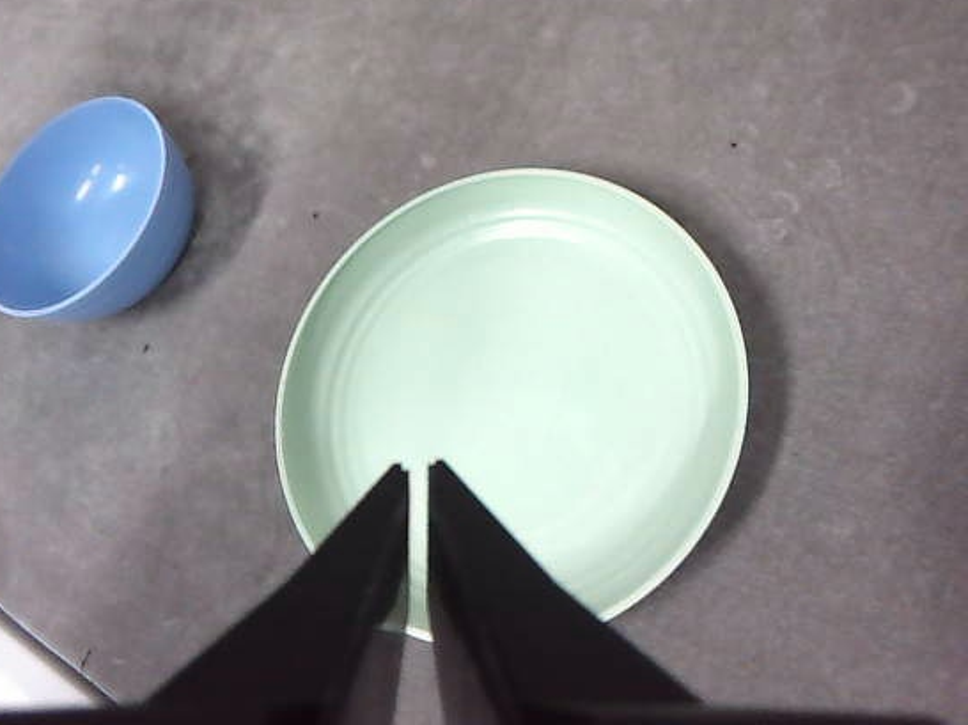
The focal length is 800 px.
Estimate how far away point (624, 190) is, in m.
0.330
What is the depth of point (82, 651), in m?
0.387
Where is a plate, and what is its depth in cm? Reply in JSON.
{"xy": [516, 389], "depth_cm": 34.2}
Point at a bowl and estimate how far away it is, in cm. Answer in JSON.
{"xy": [84, 210], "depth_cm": 49.5}
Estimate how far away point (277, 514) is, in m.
0.372
